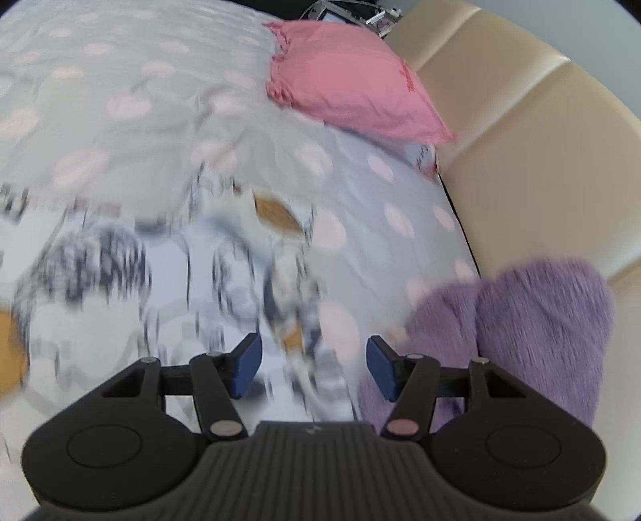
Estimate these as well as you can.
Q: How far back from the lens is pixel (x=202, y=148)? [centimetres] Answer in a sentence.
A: The z-distance from the camera to pixel (x=202, y=148) is 36.4 cm.
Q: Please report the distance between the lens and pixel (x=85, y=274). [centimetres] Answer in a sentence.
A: Pixel (x=85, y=274) sits 21.4 cm from the camera.
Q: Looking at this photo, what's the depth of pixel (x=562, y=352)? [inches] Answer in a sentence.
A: Relative to the camera, pixel (x=562, y=352) sits at a depth of 10.5 in.
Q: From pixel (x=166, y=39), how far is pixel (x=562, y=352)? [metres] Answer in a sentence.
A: The distance from pixel (x=166, y=39) to pixel (x=562, y=352) is 0.935 m.
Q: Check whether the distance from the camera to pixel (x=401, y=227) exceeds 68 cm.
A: no
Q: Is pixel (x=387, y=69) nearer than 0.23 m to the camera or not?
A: no
